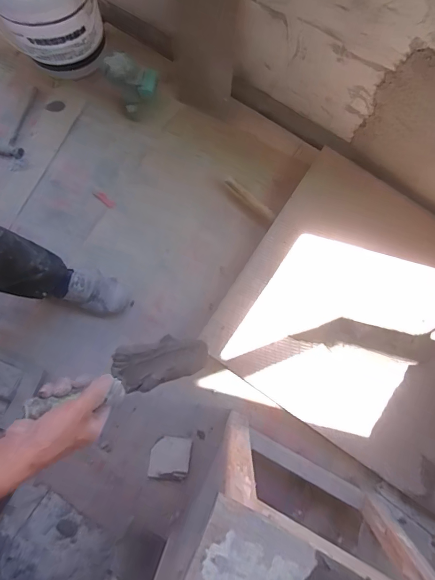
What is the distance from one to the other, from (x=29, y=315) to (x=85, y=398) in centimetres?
55.8

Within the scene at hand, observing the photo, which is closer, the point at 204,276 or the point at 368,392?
the point at 368,392

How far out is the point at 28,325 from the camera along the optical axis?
2.982ft

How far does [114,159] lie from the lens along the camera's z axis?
3.031 ft

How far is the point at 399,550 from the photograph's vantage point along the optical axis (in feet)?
2.04

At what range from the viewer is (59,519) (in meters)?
0.89

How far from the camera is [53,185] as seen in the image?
934mm

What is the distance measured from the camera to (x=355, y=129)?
75.5 centimetres

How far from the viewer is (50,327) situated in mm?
910

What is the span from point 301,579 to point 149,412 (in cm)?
49.0

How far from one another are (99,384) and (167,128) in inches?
29.11

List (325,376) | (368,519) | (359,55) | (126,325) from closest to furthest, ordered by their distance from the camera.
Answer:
(359,55), (368,519), (325,376), (126,325)

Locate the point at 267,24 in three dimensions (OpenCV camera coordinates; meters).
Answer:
(0.104, -0.555, 0.628)

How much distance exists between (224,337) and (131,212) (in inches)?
16.30

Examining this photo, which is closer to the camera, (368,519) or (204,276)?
(368,519)

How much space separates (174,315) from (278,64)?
0.65 m

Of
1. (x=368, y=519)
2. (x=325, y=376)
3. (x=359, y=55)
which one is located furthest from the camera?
(x=325, y=376)

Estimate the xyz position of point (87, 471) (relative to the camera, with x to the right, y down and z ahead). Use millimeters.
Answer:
(-289, 386, 887)

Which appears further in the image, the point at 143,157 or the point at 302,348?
the point at 143,157

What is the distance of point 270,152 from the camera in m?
0.91

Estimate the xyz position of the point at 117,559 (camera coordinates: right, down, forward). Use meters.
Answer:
(-0.207, 0.539, 0.865)

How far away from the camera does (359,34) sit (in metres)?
0.53

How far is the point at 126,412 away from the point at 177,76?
2.992 ft
